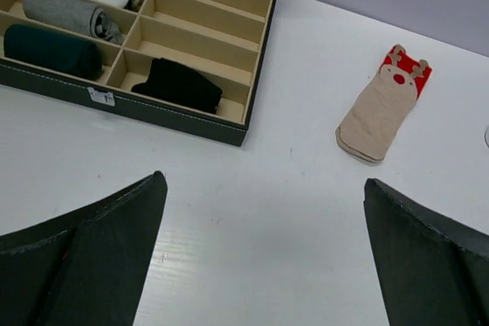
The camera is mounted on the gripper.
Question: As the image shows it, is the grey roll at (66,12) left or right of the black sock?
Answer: Left

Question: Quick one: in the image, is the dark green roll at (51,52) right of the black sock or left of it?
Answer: Left

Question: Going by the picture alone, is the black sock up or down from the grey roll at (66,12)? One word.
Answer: Down

